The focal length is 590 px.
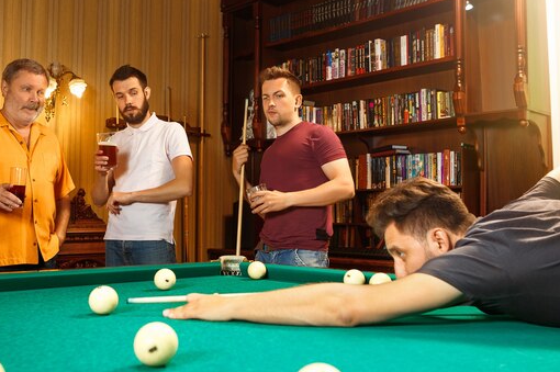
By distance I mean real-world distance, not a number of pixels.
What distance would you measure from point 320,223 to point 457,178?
1647 mm

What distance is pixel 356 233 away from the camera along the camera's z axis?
15.5ft

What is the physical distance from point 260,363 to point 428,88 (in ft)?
12.5

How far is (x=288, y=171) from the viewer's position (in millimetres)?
2942

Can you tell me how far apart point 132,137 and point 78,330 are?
1976 mm

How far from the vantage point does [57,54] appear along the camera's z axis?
4539mm

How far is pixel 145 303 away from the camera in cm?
174

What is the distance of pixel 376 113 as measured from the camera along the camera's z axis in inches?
181

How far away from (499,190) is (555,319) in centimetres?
283

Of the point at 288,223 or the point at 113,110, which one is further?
the point at 113,110

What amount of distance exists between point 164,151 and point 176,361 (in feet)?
7.11

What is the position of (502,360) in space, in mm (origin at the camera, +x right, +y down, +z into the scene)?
(404, 318, 1085)

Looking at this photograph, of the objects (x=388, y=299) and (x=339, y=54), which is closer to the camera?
(x=388, y=299)

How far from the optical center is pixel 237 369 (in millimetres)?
1000

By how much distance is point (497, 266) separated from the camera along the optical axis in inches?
51.8

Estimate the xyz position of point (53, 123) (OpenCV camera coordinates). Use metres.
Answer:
(-1.73, -0.48, 4.45)

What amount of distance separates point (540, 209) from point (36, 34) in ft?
13.2

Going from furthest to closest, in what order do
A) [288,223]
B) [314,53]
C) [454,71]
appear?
[314,53], [454,71], [288,223]

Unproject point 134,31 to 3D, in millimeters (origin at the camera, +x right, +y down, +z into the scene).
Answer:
(-1252, -1331, 5057)

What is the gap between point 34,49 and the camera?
440cm

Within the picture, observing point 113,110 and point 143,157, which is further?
point 113,110

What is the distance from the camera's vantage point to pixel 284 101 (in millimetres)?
3008

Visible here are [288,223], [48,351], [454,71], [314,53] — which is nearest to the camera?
[48,351]
